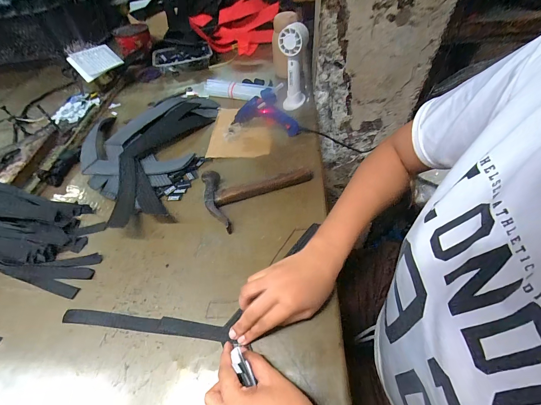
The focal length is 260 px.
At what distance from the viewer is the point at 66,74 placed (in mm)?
863

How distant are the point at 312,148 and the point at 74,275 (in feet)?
1.49

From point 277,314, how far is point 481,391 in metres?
0.18

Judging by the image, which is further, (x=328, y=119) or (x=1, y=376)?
(x=328, y=119)

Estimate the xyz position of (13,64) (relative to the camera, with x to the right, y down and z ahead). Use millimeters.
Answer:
(-903, -484, 925)

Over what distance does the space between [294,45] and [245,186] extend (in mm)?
316

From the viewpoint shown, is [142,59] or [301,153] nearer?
[301,153]

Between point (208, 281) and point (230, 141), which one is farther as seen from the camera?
point (230, 141)

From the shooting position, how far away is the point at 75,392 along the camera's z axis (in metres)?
0.30

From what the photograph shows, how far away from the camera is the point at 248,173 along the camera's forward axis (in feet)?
1.62

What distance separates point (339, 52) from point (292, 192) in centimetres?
27.7

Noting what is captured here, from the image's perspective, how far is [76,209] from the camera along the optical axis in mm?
468

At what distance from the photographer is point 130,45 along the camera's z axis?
2.797 feet

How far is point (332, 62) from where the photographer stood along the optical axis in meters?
0.51

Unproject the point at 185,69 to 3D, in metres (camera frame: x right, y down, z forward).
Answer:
(-0.249, -0.388, 0.769)

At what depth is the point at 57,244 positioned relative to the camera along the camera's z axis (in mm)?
418

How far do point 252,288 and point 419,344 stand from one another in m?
0.18

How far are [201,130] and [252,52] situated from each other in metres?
0.43

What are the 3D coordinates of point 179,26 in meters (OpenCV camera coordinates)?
(-0.313, -0.604, 0.903)

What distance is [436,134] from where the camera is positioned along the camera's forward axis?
12.19 inches

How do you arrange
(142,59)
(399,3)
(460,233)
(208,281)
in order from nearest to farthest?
(460,233)
(208,281)
(399,3)
(142,59)

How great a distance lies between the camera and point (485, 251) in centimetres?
20.6

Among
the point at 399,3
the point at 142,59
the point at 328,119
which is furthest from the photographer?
the point at 142,59
